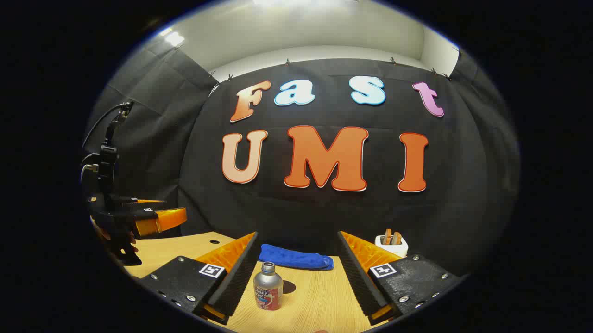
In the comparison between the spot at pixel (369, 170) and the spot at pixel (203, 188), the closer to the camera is the spot at pixel (369, 170).
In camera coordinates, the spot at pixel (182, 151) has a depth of 0.630 m.
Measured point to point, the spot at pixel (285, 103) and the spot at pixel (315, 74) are 0.308 m apart.
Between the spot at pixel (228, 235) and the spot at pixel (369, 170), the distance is 0.688 m.
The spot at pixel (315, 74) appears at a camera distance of 0.688 m.
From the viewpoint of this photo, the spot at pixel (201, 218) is 0.635 m away.
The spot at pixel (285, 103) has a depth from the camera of 0.655 m.
